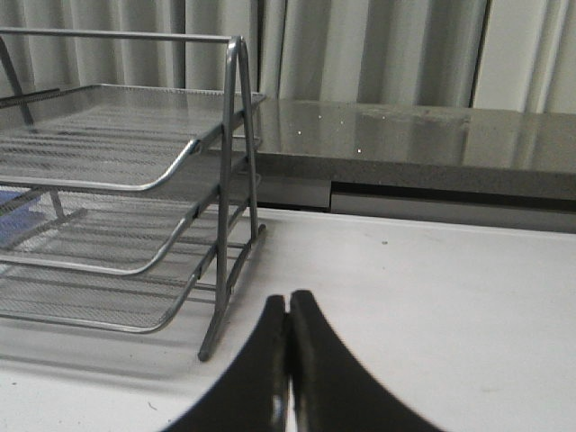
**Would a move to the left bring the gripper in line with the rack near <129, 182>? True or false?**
True

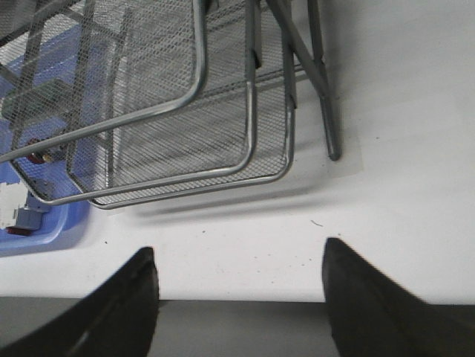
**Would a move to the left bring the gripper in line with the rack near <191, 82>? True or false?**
True

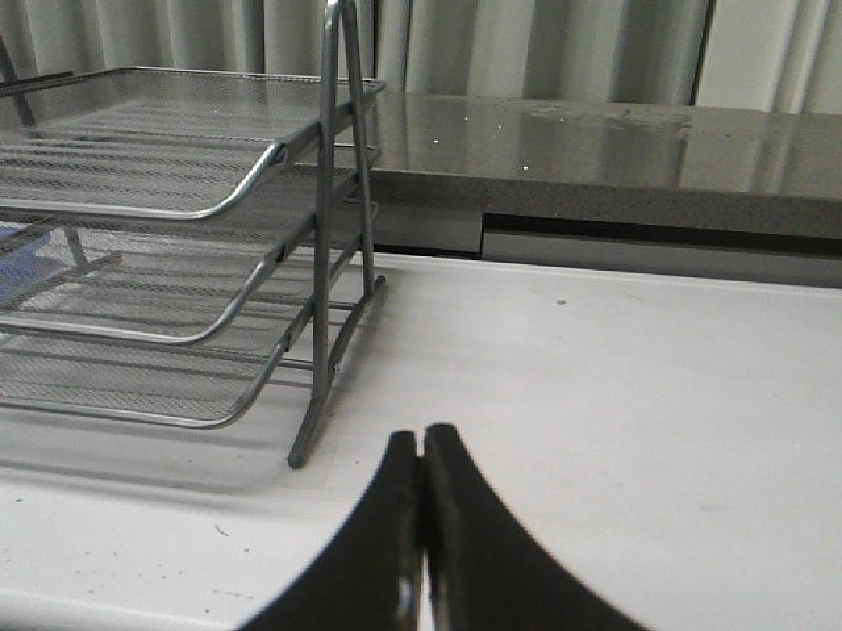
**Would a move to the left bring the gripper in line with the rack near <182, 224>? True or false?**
True

